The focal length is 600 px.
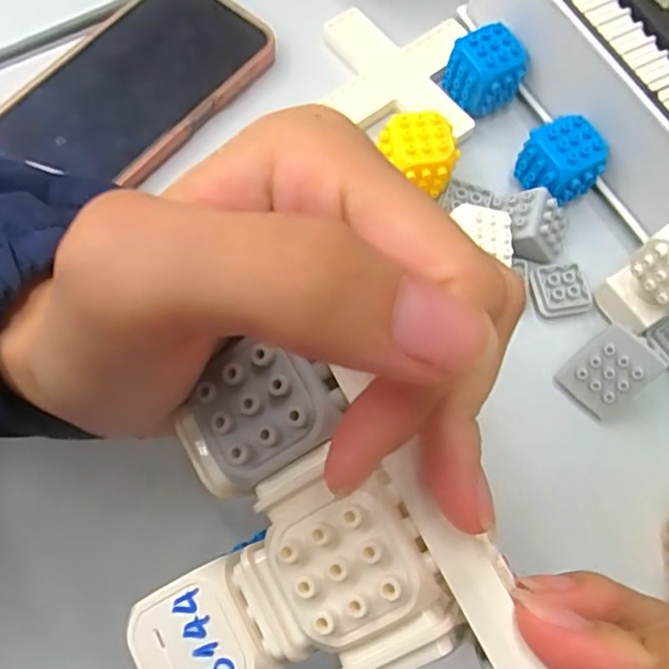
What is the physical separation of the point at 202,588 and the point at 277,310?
0.264 feet

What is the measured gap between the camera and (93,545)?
249 millimetres

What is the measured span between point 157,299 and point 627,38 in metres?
0.316

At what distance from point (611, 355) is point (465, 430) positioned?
19.5cm

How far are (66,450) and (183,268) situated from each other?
0.220 m

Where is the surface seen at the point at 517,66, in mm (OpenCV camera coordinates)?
(93, -135, 330)

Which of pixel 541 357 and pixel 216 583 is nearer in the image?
pixel 216 583

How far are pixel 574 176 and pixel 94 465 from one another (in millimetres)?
270

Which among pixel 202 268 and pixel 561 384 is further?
pixel 561 384

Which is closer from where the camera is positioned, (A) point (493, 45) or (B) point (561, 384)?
(B) point (561, 384)

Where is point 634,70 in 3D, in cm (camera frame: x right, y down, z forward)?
(14.2, -12.4, 31.0)

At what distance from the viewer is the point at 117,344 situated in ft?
0.310

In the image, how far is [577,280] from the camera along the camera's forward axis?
12.34 inches

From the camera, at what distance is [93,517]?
0.255 meters

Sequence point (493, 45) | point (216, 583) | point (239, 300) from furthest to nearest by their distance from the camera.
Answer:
point (493, 45) > point (216, 583) > point (239, 300)

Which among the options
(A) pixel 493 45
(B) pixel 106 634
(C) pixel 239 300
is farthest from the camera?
(A) pixel 493 45

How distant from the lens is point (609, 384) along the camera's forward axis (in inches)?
11.11

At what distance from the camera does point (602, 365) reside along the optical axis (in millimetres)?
282

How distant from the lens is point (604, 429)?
0.291 meters

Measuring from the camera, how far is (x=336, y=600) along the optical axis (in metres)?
0.120

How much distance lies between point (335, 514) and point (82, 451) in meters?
0.186

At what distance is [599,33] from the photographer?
0.317 m

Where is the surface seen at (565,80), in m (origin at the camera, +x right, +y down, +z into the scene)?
(0.118, -0.128, 0.331)
